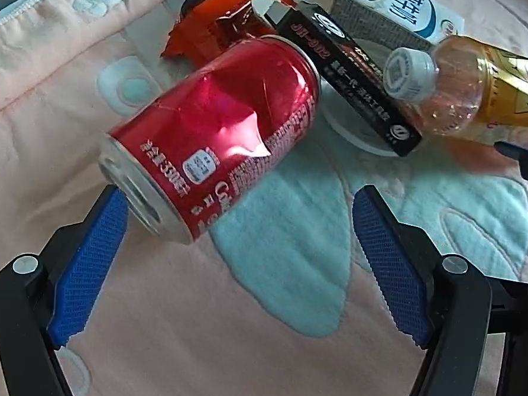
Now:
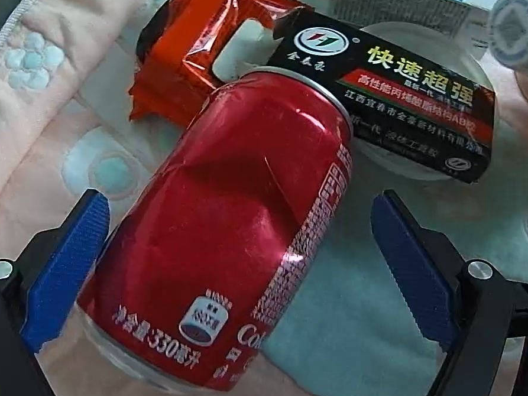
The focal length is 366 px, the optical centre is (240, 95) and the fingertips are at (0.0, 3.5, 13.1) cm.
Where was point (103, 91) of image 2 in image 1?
[144, 32]
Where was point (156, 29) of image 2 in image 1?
out of view
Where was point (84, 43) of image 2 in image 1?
out of view
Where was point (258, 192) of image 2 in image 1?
[253, 102]
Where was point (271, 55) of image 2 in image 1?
[281, 30]
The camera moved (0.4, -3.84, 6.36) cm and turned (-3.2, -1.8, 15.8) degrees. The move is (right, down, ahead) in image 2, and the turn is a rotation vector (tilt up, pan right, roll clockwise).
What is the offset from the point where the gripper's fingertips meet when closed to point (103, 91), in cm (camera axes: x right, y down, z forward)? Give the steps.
Match in image 1: (144, 32)
Lens distortion: small
Without the rotation = (144, 32) rotated by (3.2, 1.8, -15.8) degrees = (139, 39)
Disparity in y = 39 − 91 = -52 px
Pixels from centre = 39 − 95 = -56 px
Depth = (focal length × move down − pixels from centre × move ahead) ÷ disparity = (366 × (-3.84) − (-56) × 6.36) ÷ (-52) = (-1405.44 − (-356.16)) ÷ (-52) = -1049.28 ÷ (-52) = 20.2 cm
Right of the camera ≈ -8.0 cm
Down from the camera ≈ -0.3 cm
From the fingertips = (right, down, depth) − fingertips = (-8.0, -0.3, 20.2) − (0.0, 3.5, 13.1) = (-8.0, -3.8, 7.1) cm
Would the fingertips close on that exact spot? no
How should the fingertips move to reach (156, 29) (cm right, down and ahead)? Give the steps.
Match in image 1: out of view, so can't triangulate
Estimated depth ≈ 18.0 cm
Right of the camera ≈ -4.2 cm
Down from the camera ≈ -3.4 cm
From the fingertips = (right, down, depth) − fingertips = (-4.2, -3.4, 18.0) − (0.0, 3.5, 13.1) = (-4.2, -6.9, 4.9) cm
Would the fingertips close on that exact spot? no
